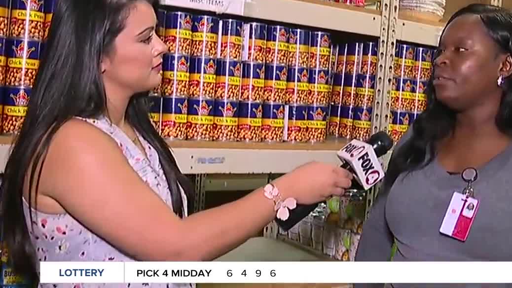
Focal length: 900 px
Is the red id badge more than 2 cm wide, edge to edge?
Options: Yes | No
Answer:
Yes
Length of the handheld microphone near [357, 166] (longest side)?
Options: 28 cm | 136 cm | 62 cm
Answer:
28 cm
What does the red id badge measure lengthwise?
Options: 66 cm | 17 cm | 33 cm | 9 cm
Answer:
9 cm
